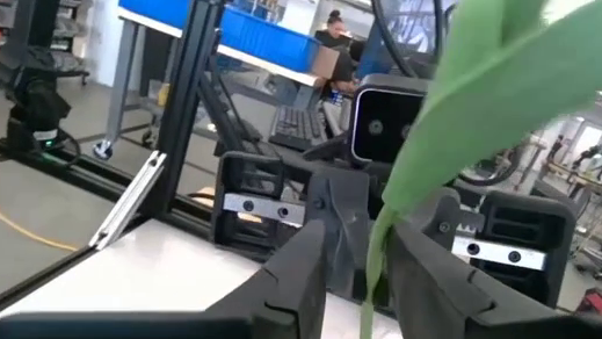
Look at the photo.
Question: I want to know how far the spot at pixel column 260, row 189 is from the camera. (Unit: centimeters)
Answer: 21

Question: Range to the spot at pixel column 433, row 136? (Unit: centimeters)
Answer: 8

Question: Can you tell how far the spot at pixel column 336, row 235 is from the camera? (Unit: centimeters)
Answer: 17

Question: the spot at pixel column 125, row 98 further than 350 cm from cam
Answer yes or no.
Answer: No

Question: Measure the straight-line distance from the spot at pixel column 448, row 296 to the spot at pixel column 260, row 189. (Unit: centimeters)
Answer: 15

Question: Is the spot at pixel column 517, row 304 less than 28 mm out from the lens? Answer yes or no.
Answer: No

